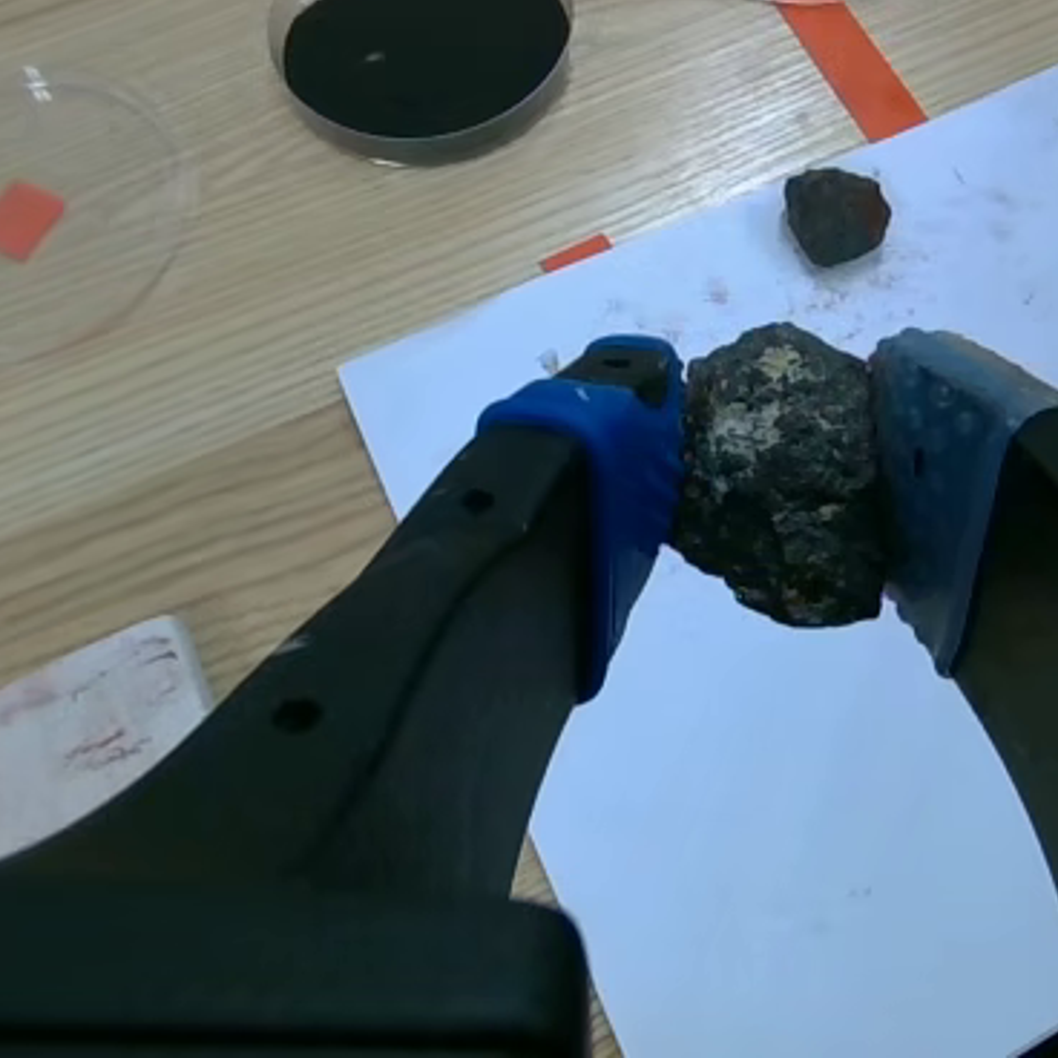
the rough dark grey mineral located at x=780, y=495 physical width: 2.2 centimetres
